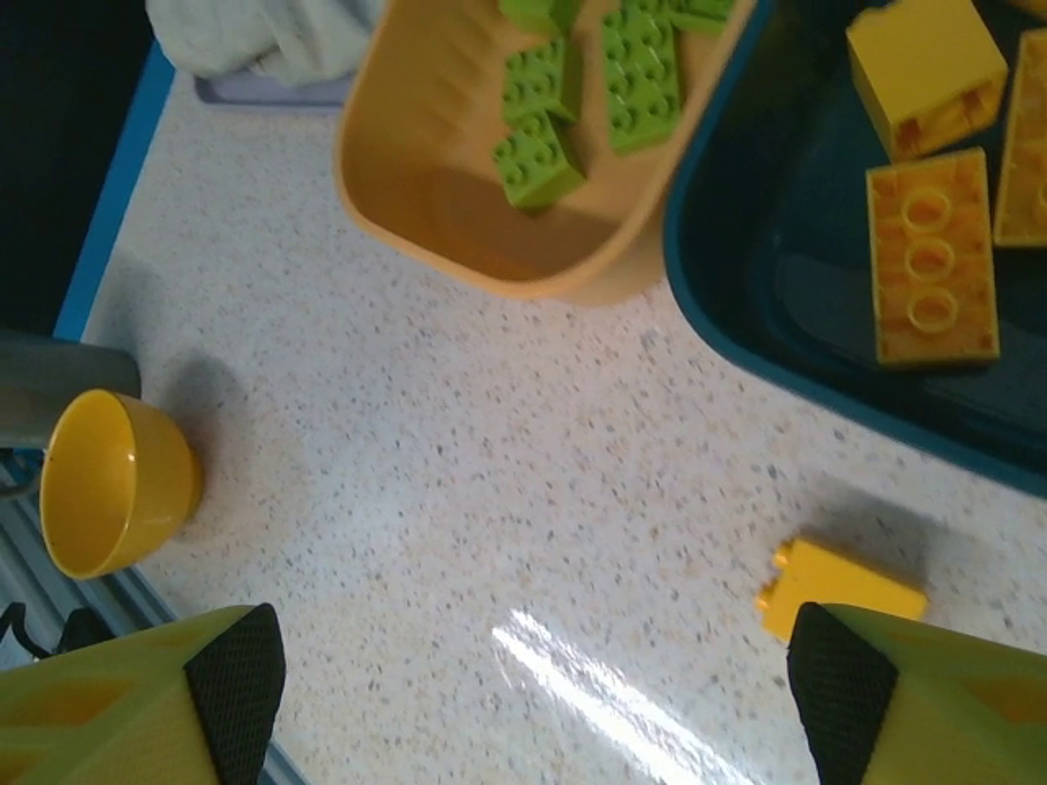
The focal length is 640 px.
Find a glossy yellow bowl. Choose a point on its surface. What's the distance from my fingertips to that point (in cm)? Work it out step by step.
Where the fingertips would meet: at (535, 636), depth ≈ 9.3 cm
Glossy yellow bowl: at (115, 483), depth ≈ 42.3 cm
Ahead = object depth − fingertip depth = 42.3 − 9.3 = 33.0 cm
Right of the fingertips ≈ -27.5 cm
Down from the fingertips ≈ 2.2 cm
Straight-line distance = √(ahead² + right² + down²) = √(33.0² + (-27.5)² + 2.2²) = 43.0 cm
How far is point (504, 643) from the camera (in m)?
0.285
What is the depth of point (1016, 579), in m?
0.196
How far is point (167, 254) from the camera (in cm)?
46.8
